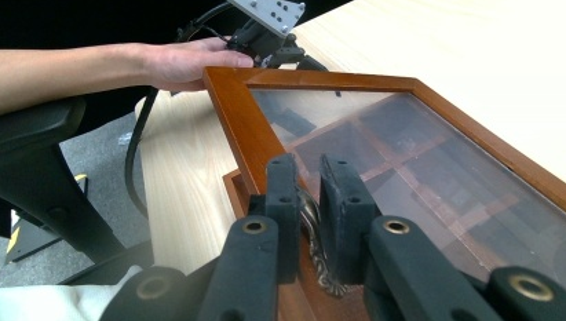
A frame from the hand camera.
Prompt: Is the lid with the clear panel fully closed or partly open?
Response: Partly open

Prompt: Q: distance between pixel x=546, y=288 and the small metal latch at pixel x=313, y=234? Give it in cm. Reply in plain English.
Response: Around 6.6 centimetres, point to point.

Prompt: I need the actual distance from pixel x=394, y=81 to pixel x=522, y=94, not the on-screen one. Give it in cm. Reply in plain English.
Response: Straight line: 13.6 centimetres.

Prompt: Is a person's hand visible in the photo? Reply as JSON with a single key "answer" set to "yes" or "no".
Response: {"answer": "yes"}

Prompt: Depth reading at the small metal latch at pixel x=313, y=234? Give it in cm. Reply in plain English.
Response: It's about 10.9 centimetres away.

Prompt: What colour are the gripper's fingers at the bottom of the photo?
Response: Black

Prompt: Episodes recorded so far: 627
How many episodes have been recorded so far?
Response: 627 episodes

